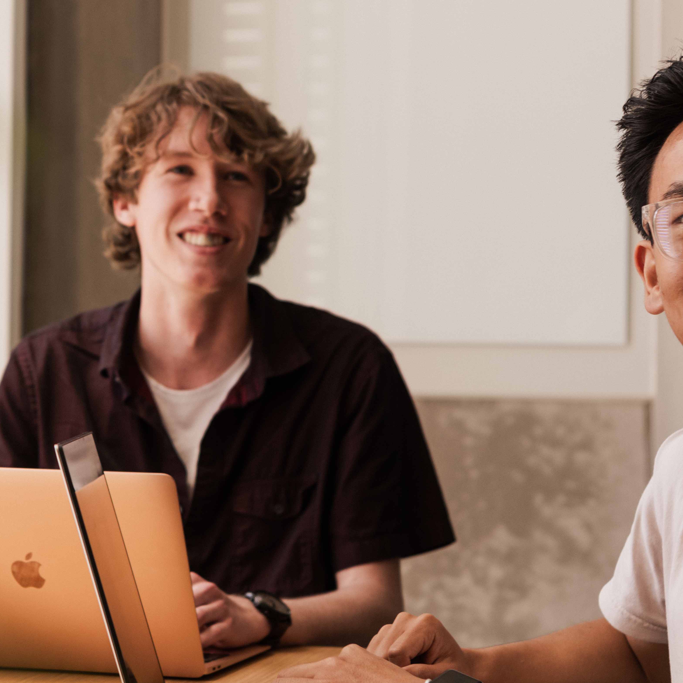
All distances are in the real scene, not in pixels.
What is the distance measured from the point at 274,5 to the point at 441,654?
2173 mm

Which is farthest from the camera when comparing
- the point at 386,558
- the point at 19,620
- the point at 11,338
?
the point at 11,338

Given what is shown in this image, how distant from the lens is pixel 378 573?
5.98 feet

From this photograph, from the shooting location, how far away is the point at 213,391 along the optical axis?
1.99 metres

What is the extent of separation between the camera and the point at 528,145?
293cm

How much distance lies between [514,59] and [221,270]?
49.2 inches

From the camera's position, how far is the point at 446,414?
2.93 meters

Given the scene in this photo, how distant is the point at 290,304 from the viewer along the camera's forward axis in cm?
207

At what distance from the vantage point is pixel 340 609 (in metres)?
1.67

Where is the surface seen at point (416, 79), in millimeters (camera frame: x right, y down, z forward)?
(183, -645, 2959)

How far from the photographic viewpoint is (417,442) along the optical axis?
77.5 inches

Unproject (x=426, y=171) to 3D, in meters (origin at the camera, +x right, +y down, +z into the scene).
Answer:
(0.21, -0.42, 2.96)

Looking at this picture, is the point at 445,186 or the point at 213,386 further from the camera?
the point at 445,186

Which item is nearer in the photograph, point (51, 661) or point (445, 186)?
point (51, 661)

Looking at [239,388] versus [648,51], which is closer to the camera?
[239,388]

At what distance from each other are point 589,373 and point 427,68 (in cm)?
84

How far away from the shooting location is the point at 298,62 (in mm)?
2997

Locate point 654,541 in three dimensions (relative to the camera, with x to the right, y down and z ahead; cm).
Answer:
(33, 21, 130)

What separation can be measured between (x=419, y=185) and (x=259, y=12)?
596mm

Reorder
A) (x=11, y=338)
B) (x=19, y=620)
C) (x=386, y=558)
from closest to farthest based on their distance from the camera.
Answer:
(x=19, y=620), (x=386, y=558), (x=11, y=338)

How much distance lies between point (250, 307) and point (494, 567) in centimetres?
118

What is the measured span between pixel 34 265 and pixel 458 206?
1.02m

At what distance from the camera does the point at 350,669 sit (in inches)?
41.1
